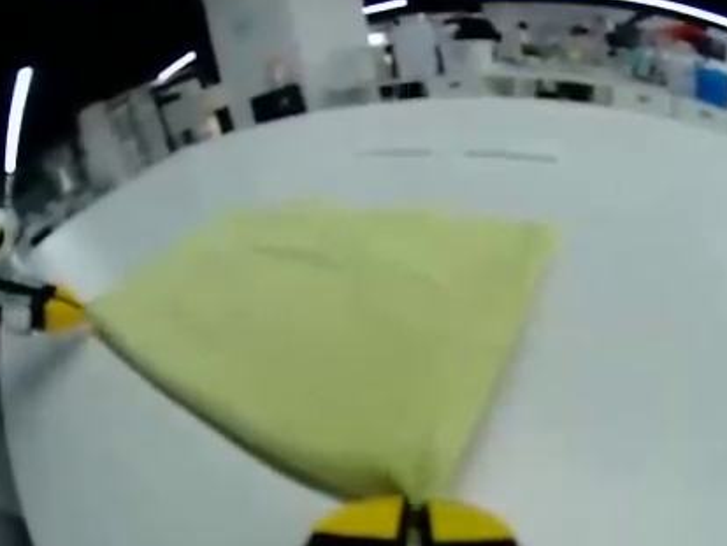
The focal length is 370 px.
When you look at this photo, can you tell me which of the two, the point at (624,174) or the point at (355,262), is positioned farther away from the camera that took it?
Of the point at (624,174) and the point at (355,262), the one with the larger depth is the point at (624,174).
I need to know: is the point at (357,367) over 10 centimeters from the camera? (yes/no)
Yes.
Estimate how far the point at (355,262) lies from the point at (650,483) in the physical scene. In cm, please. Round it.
The vector from the point at (650,483) to the point at (355,262) has a length of 22 centimeters.
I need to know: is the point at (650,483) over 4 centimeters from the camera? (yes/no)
Yes.
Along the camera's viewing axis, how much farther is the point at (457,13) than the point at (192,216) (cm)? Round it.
In this image, the point at (457,13) is behind the point at (192,216) by roughly 409 centimeters.
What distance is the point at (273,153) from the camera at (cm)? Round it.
From the viewpoint of this photo, the point at (273,153) is 74 centimeters away.
